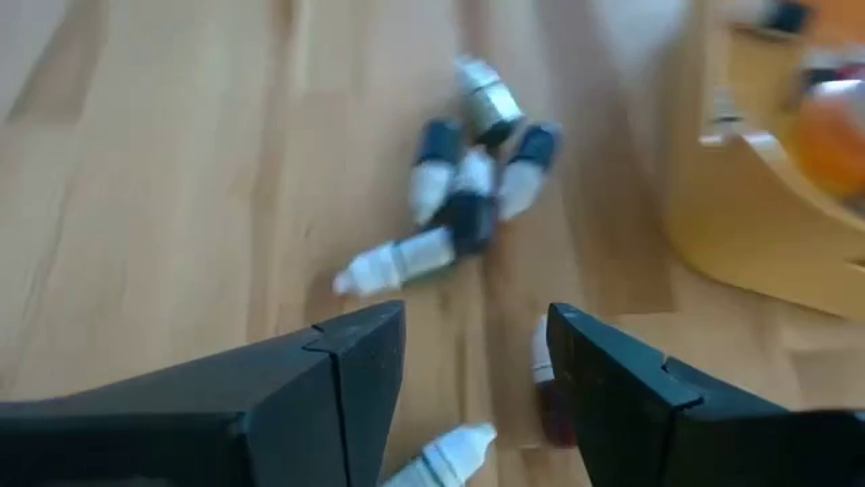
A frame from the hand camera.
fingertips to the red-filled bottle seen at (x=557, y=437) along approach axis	1.2 inches
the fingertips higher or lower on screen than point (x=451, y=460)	Higher
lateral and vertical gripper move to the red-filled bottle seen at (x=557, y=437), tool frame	Right: 1.3 inches / down: 2.6 inches
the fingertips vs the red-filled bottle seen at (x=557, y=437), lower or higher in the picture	Higher
